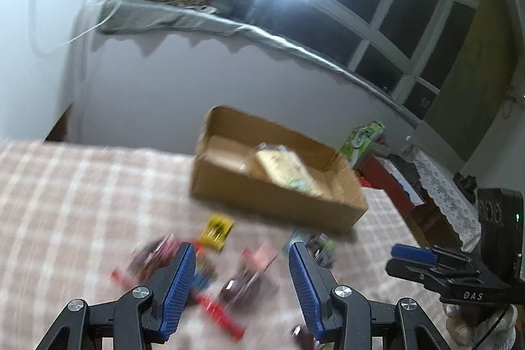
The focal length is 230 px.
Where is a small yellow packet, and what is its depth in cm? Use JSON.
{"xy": [219, 225], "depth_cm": 26.7}
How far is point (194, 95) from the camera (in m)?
0.67
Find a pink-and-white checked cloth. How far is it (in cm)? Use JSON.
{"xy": [53, 215], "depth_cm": 18.9}
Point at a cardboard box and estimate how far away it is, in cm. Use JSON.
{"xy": [221, 174], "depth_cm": 26.0}
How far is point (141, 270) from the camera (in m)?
0.18
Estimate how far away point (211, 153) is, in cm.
36.6
